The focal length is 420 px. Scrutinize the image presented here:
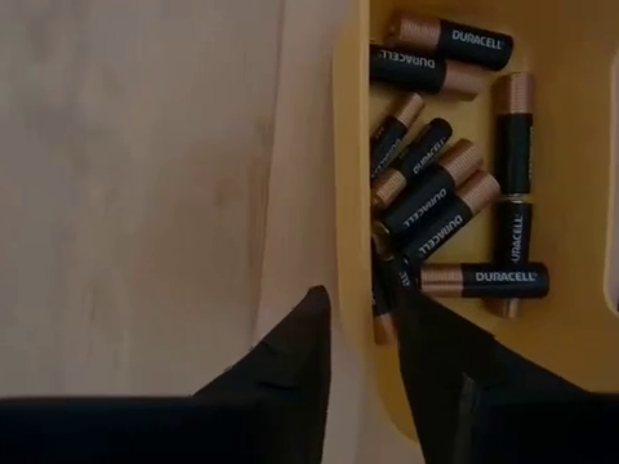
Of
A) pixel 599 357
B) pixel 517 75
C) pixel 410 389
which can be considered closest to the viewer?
pixel 410 389

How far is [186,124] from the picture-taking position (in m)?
0.151

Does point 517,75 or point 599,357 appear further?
point 517,75

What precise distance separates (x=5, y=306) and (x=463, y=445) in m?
0.150

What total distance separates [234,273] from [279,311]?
23mm

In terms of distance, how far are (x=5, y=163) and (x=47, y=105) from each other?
23mm

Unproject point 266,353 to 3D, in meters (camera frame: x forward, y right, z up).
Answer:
(0.071, -0.007, -0.021)

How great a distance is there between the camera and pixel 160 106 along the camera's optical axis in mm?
148

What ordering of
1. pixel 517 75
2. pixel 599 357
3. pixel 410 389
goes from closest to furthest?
1. pixel 410 389
2. pixel 599 357
3. pixel 517 75

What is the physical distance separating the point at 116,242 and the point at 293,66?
3.59 inches

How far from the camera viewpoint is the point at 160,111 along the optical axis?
148 millimetres

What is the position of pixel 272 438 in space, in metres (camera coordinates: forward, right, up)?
(0.045, -0.004, -0.023)

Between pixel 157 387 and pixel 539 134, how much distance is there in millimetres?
180

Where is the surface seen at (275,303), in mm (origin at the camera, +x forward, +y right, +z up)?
(164, -13, -28)

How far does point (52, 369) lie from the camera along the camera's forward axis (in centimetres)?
14.7

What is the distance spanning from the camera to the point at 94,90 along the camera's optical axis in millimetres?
143

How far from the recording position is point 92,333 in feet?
0.490

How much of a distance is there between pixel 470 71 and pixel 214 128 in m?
0.101

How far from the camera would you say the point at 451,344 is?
7.2cm

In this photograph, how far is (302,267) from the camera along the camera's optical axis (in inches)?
6.50

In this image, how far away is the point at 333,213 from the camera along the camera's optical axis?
166 mm

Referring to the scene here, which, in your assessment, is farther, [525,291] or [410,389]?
[525,291]

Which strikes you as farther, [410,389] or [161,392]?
[161,392]
